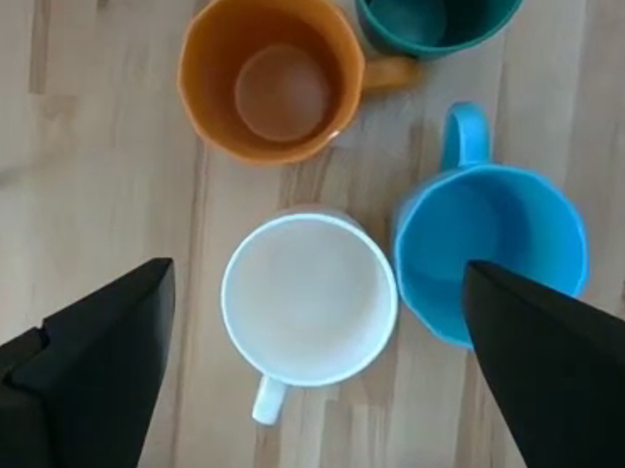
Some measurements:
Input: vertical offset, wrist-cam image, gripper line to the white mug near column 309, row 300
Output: 4.3 inches down
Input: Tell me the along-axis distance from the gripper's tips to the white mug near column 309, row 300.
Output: 6.7 inches
